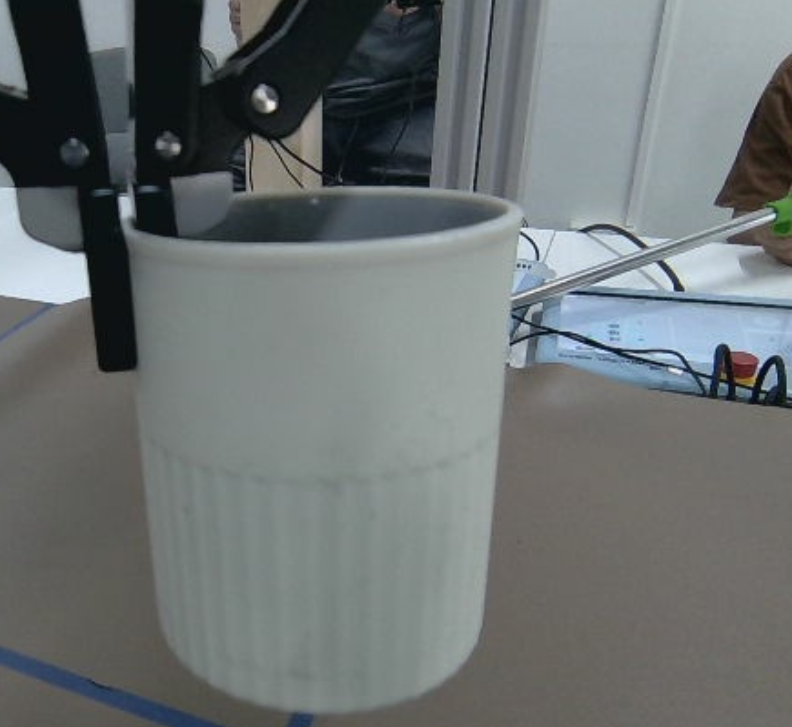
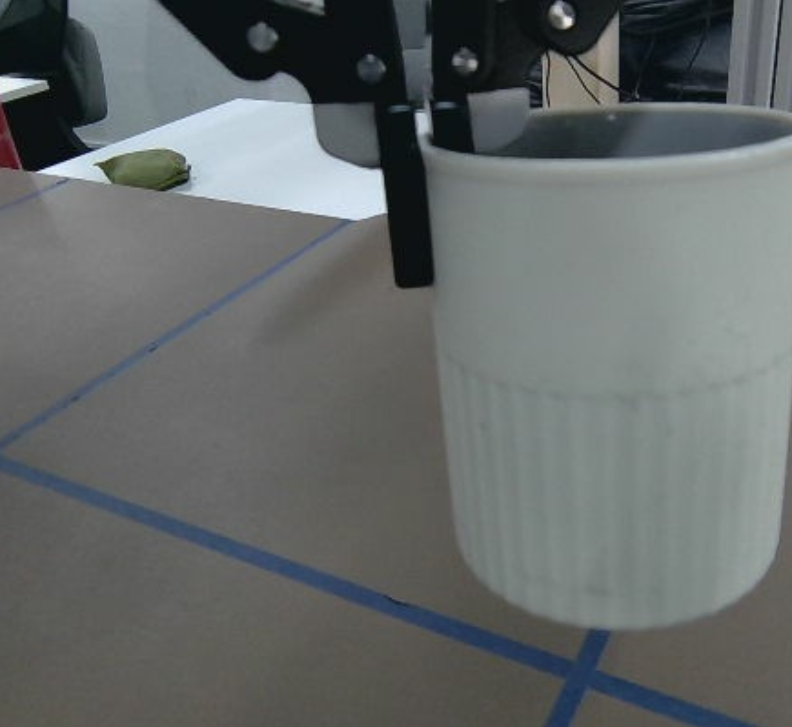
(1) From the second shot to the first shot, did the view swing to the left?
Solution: no
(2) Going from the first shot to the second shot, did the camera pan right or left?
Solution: left
